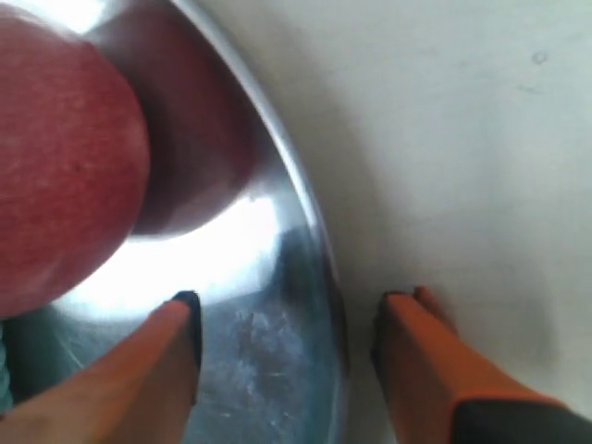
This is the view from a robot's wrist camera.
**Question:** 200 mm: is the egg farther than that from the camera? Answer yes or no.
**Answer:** No egg in this image

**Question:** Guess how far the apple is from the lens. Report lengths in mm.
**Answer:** 99

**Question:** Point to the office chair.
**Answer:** No office chair visible

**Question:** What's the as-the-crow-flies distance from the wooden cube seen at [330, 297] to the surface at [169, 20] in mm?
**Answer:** Wooden cube not found

